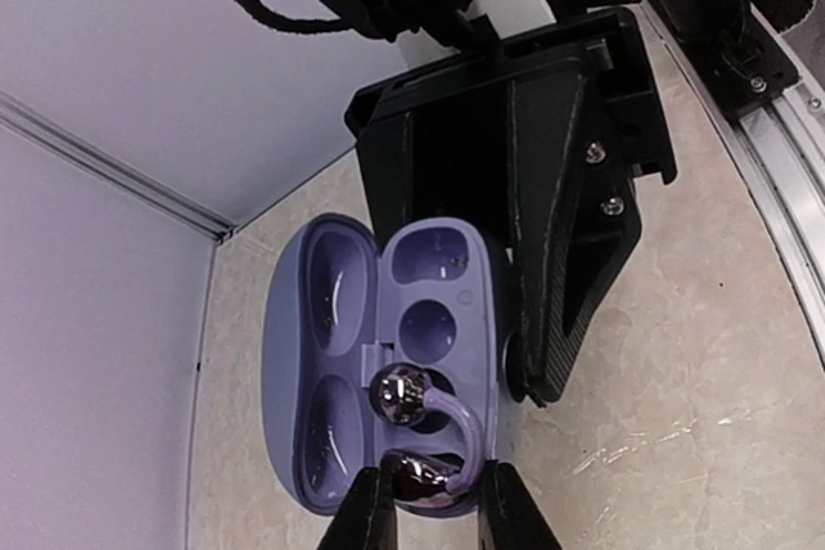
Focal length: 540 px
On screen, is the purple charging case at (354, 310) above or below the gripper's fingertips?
above

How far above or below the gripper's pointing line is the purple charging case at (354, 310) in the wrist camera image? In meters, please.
up: 0.019m

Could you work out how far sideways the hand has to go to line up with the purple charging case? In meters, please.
left: 0.017m

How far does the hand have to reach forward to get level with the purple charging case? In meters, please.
0.032m

